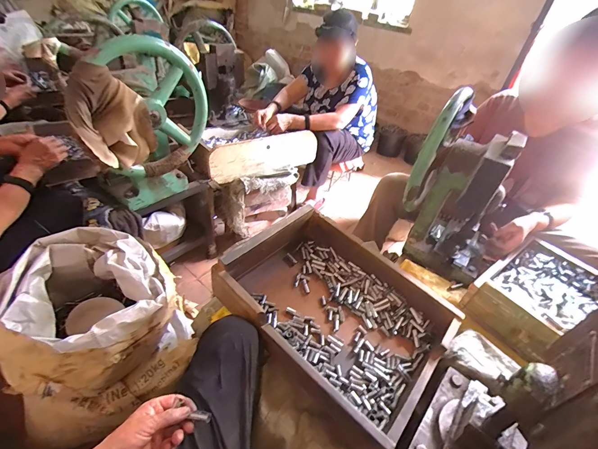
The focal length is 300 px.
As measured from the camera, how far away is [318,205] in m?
1.81

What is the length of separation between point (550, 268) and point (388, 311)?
25.48 inches

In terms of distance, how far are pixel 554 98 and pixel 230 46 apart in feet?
5.75

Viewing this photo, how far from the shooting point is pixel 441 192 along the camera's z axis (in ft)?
2.90

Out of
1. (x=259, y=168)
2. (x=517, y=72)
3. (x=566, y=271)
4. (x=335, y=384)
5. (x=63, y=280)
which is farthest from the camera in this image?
(x=517, y=72)

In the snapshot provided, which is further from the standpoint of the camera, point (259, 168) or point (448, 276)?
point (259, 168)

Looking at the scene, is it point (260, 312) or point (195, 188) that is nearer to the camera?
point (260, 312)

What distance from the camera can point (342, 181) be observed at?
2160 millimetres

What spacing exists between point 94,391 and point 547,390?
0.81 metres

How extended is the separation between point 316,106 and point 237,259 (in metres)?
1.41

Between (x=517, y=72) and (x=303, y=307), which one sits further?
(x=517, y=72)

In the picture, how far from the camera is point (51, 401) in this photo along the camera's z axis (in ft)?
2.15

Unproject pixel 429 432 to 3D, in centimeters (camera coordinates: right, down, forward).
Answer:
(23.4, 37.2, 53.0)

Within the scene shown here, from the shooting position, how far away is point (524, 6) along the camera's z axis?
1.99 meters

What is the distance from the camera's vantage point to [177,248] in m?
1.24

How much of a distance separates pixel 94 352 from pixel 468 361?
0.77m

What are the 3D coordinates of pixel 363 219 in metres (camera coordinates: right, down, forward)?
(0.278, -0.022, 1.274)

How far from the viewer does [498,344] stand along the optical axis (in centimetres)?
76.6

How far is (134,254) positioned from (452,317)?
810mm

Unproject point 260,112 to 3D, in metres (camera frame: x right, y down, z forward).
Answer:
(-0.207, -0.593, 1.575)

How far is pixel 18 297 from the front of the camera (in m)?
0.70

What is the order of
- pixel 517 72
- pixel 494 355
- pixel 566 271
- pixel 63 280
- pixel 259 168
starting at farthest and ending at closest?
pixel 517 72 > pixel 259 168 > pixel 566 271 > pixel 63 280 > pixel 494 355

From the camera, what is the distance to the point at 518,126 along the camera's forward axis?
1098 millimetres
